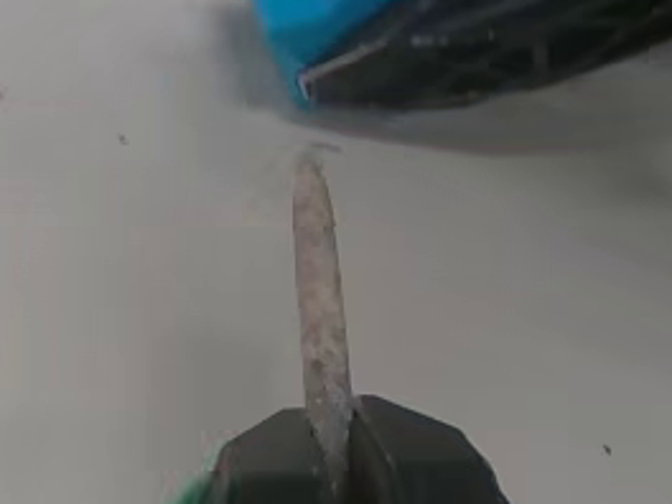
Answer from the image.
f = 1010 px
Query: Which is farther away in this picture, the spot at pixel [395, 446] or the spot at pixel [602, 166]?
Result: The spot at pixel [602, 166].
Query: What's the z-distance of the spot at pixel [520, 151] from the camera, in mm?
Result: 191 mm.
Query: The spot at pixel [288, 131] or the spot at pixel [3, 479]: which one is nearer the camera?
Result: The spot at pixel [3, 479].
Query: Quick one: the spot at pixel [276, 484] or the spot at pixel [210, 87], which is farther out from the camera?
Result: The spot at pixel [210, 87].
